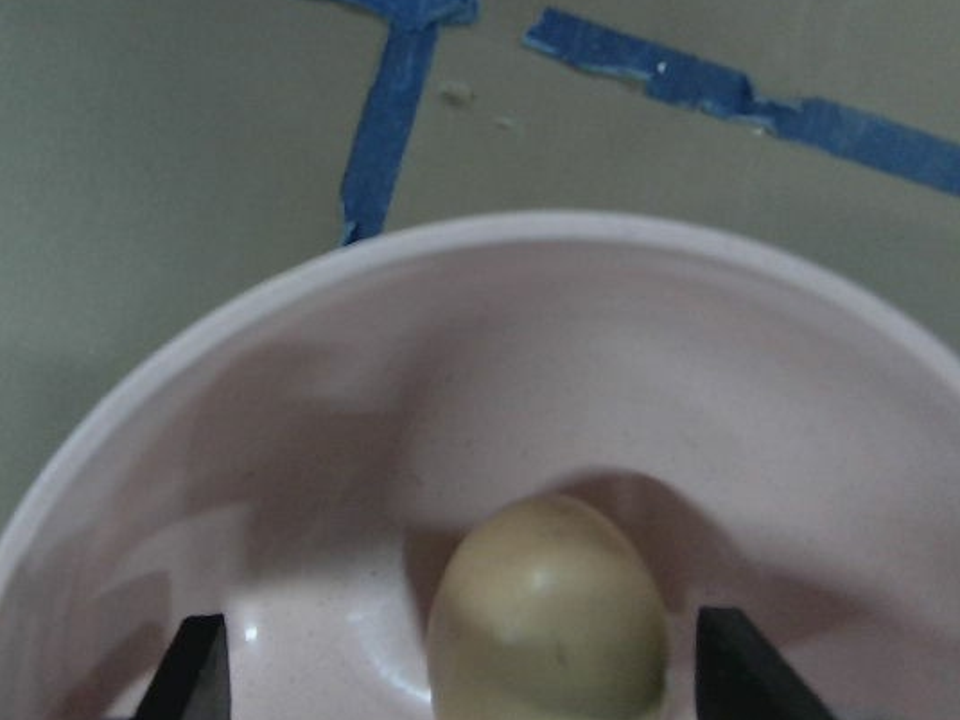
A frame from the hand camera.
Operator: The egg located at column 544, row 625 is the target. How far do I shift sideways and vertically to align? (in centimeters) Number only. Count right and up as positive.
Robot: (1.2, 1.4)
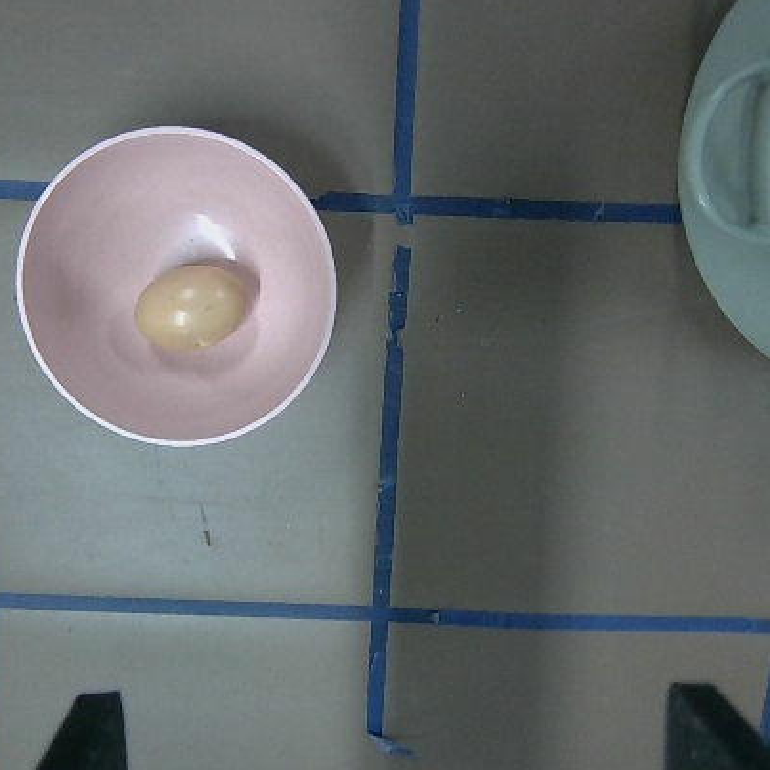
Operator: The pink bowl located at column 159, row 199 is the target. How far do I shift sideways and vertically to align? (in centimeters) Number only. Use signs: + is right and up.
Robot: (-9.2, 12.4)
